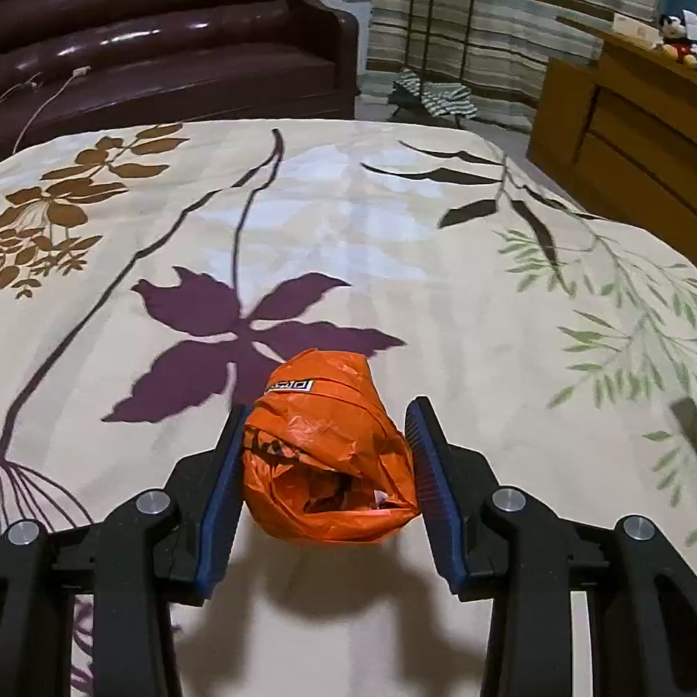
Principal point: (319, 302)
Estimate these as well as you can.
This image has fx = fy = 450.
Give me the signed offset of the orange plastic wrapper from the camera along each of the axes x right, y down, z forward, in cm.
(0.0, 3.4, 9.4)

